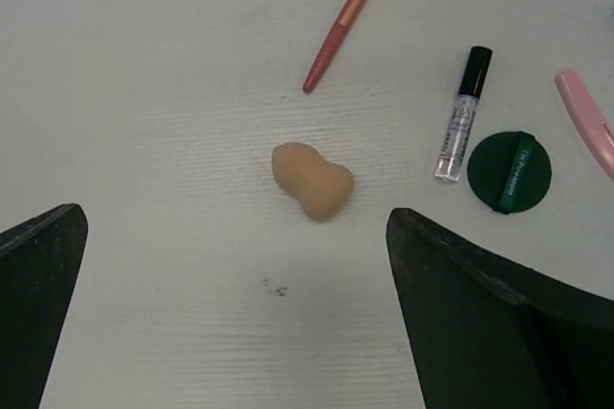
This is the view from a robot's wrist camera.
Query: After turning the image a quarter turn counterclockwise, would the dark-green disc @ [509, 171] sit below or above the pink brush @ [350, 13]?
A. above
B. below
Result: A. above
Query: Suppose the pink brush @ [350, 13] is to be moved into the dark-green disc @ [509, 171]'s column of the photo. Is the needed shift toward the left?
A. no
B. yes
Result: A. no
